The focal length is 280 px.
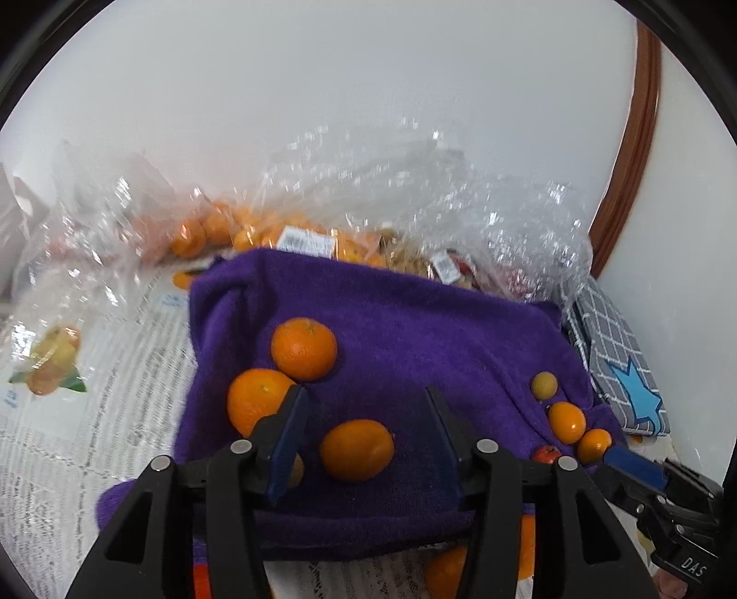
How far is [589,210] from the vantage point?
46.8 centimetres

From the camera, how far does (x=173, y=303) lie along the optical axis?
0.636 feet

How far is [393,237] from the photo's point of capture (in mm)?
318

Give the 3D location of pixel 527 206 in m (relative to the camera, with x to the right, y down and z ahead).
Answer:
(0.198, -0.137, 0.284)

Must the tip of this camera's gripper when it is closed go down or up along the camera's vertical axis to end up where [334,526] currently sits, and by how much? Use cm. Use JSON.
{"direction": "down", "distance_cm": 4.3}

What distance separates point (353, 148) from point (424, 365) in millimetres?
252

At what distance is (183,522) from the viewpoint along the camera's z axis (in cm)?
5.5

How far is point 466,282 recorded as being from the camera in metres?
0.316

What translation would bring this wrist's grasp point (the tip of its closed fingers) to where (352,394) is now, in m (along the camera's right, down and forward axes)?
(-0.007, 0.013, 0.048)

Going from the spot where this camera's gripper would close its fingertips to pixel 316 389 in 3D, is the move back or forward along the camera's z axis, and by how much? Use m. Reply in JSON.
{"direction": "forward", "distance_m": 0.043}

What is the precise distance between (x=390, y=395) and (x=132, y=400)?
16.9 centimetres

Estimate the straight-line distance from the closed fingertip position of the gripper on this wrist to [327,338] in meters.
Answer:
0.052

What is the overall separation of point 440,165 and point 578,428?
345 millimetres

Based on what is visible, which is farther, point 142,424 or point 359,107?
point 359,107

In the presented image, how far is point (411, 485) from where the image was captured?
13.8 cm

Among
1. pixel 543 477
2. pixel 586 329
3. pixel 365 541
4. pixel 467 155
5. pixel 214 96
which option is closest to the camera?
pixel 543 477

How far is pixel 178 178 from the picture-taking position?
0.910 ft

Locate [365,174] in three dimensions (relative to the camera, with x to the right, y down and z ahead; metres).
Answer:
(0.001, -0.173, 0.309)

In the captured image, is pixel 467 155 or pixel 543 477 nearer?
pixel 543 477

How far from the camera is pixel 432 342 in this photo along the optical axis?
0.805 feet

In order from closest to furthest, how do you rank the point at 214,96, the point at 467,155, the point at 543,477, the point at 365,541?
the point at 543,477 < the point at 365,541 < the point at 214,96 < the point at 467,155

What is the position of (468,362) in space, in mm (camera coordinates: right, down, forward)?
(92, 38, 236)

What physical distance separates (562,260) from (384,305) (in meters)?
0.258

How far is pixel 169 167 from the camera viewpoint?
265 mm

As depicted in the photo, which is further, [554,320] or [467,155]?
[467,155]

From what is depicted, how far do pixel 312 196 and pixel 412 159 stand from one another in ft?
0.461

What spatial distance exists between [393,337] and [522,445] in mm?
140
